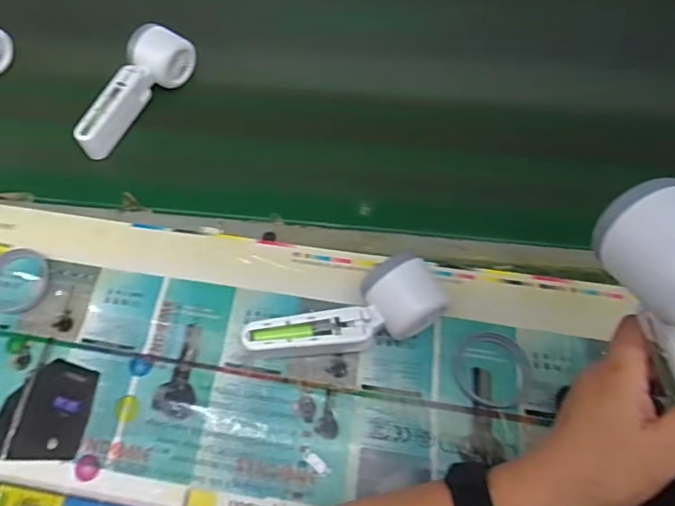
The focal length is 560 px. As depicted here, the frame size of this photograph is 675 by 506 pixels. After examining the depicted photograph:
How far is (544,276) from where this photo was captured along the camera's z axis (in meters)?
0.514

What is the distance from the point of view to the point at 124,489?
424 millimetres

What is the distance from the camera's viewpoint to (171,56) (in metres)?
0.586

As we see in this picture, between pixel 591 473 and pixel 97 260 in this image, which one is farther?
pixel 97 260

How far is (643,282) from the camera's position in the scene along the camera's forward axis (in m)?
0.282

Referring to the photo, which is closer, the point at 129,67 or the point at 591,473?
the point at 591,473

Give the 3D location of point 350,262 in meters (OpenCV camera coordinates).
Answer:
(0.011, 0.008, 0.525)

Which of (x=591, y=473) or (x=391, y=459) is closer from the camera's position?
(x=591, y=473)

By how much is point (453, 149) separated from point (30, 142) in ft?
1.642

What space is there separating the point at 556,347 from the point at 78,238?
0.438 metres

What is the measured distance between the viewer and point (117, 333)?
1.576 feet

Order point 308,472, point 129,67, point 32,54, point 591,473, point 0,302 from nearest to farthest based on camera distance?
point 591,473 → point 308,472 → point 0,302 → point 129,67 → point 32,54

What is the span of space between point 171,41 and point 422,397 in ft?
1.465

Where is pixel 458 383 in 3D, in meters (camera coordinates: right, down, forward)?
(0.096, 0.104, 0.470)

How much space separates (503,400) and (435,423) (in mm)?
58

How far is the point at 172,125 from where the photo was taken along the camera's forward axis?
686mm

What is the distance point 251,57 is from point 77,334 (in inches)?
15.16

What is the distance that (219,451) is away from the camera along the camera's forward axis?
1.449ft

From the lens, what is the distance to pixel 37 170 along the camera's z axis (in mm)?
652

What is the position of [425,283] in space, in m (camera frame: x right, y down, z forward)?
(0.068, 0.023, 0.448)

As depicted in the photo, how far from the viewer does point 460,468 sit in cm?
37.0

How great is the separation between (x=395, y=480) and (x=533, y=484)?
5.06 inches

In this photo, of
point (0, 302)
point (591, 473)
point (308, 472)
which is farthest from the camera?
point (0, 302)
